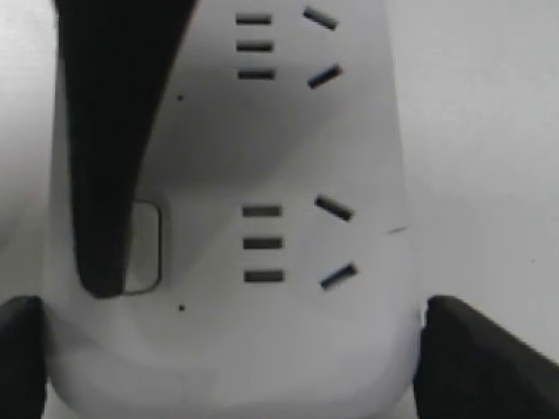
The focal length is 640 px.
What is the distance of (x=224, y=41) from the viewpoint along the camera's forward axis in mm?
137

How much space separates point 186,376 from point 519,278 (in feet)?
0.30

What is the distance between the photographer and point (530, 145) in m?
0.18

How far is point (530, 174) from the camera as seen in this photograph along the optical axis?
0.17 m

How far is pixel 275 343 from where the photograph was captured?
0.12 meters

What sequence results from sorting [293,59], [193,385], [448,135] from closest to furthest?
1. [193,385]
2. [293,59]
3. [448,135]

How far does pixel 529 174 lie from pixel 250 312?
0.09 meters

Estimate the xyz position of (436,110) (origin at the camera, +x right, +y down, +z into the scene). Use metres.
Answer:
(0.041, -0.026, 0.174)

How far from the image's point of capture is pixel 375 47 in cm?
14.2

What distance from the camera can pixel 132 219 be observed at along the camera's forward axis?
12.3cm

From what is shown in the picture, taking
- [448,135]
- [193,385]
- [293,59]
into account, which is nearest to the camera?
[193,385]

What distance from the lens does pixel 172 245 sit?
12.2 cm

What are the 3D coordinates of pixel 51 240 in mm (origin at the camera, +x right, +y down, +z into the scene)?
(-43, 6, 120)

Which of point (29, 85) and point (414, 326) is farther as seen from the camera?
point (29, 85)

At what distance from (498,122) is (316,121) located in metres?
0.07

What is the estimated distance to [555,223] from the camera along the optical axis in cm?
17.0

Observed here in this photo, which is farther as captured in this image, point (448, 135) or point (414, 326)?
point (448, 135)

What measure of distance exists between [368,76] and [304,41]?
16mm

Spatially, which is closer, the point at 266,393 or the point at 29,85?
the point at 266,393

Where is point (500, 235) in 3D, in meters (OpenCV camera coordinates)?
(0.055, 0.006, 0.167)

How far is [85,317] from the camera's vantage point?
4.56 inches

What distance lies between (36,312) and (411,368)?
0.07 metres

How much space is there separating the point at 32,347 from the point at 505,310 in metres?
0.11
